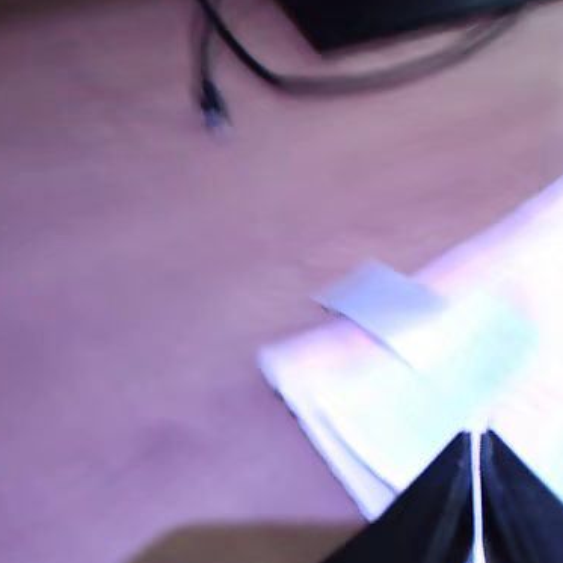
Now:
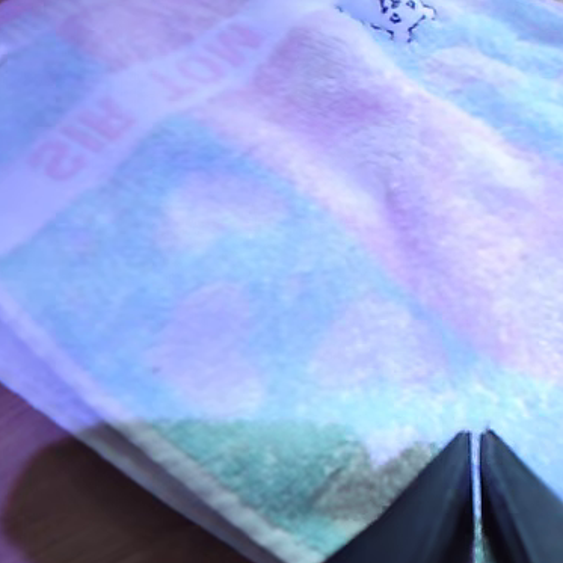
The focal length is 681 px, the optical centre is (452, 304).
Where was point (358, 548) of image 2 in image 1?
on the gripper
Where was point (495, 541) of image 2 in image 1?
on the gripper
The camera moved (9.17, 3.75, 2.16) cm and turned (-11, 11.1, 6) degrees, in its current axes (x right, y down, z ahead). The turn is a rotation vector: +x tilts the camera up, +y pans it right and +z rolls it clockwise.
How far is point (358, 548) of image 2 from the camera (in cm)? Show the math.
Match in image 1: it moves with the camera, so can't triangulate
Depth by eye ≈ 8.8 cm
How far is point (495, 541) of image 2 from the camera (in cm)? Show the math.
Match in image 1: it moves with the camera, so can't triangulate
Depth by eye ≈ 10.7 cm
